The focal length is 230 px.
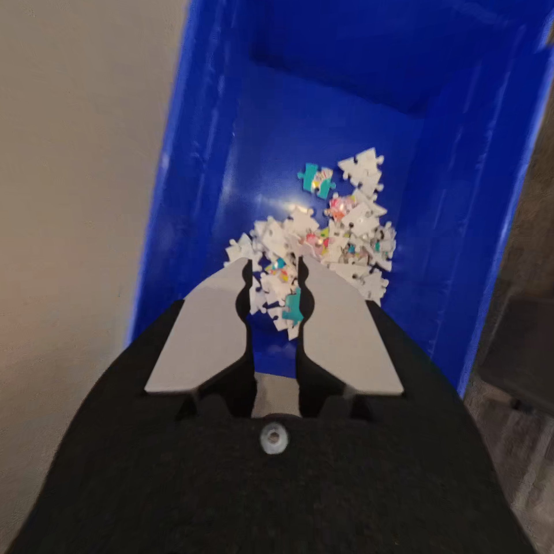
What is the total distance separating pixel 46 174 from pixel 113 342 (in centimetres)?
16.3

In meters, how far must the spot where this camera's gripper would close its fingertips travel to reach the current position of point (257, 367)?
0.099

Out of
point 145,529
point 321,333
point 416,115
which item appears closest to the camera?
point 145,529

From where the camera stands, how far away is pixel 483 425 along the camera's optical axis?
1.066 m

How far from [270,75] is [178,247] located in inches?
7.49

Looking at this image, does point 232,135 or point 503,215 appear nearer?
point 503,215

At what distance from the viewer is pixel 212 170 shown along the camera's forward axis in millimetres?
188

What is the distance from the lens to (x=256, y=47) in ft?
0.693

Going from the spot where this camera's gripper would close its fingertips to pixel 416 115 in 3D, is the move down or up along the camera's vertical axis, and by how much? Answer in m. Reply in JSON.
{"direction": "up", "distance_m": 0.156}

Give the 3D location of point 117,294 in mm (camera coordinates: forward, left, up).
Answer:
(222, 153, -16)

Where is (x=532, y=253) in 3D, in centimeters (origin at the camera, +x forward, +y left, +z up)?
(102.8, -113.0, 10.5)

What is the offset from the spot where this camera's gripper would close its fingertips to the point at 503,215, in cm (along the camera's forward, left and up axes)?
(0.6, -14.6, 3.0)

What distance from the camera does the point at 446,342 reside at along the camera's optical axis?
0.554 ft

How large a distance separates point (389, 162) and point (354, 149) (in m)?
0.040

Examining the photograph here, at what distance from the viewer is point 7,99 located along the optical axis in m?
0.200

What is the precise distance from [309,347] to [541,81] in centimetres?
22.2

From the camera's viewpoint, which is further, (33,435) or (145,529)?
(33,435)

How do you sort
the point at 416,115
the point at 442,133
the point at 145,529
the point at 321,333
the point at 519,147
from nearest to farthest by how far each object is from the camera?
1. the point at 145,529
2. the point at 321,333
3. the point at 519,147
4. the point at 442,133
5. the point at 416,115

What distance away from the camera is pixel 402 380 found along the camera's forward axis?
0.212 feet

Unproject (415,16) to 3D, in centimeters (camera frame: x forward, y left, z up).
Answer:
(16.7, -10.0, 18.8)

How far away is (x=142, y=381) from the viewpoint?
0.064 m

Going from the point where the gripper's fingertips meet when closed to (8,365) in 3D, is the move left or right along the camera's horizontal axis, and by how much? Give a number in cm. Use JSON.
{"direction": "left", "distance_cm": 24.8}

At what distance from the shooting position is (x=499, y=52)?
0.173m

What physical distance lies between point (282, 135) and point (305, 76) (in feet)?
0.196

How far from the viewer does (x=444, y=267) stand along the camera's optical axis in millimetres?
182

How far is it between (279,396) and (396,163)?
0.273 m

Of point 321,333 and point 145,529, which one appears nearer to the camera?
point 145,529
